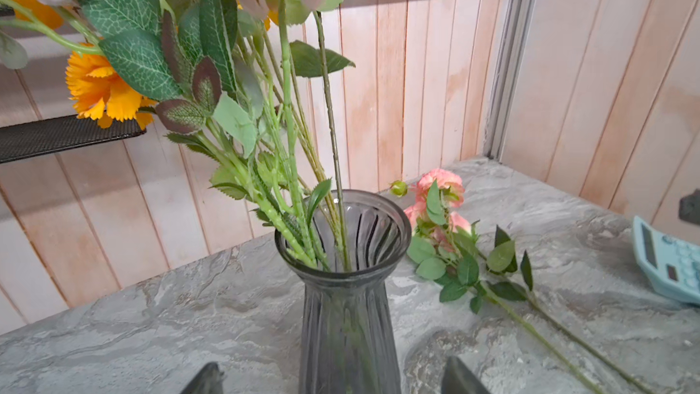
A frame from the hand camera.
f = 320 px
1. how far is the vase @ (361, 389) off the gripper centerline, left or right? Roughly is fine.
The lateral shift required before the jaws line up with the vase @ (361, 389) is 0.02 meters to the right.
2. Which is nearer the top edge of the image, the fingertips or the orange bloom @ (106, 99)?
The orange bloom @ (106, 99) is closer to the top edge than the fingertips.
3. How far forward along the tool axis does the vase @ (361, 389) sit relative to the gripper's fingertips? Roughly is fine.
Projected onto the approach axis, the distance from the fingertips to the vase @ (361, 389) comes to 0.09 meters.
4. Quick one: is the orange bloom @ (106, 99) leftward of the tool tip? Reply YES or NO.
YES
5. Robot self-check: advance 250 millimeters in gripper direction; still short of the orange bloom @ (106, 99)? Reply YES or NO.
NO
